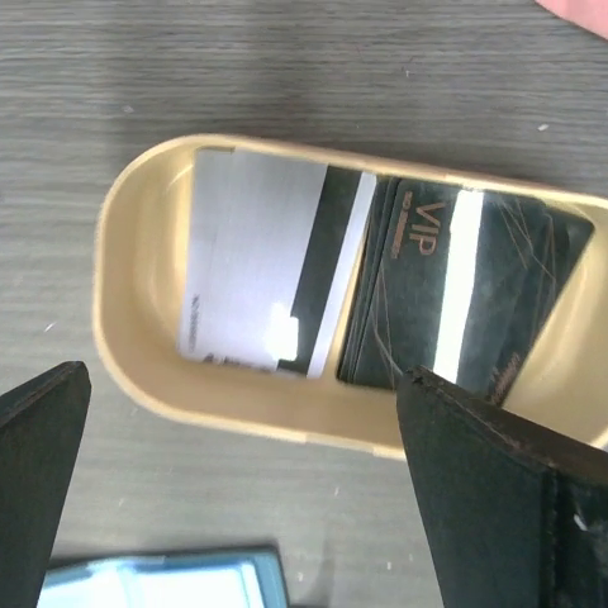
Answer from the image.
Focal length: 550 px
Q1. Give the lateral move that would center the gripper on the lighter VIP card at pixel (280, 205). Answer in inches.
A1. right 0.6 inches

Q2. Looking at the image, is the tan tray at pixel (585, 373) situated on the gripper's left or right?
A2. right

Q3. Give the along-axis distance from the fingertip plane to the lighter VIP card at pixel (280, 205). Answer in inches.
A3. ~3.4 inches

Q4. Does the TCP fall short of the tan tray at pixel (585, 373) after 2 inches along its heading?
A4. no

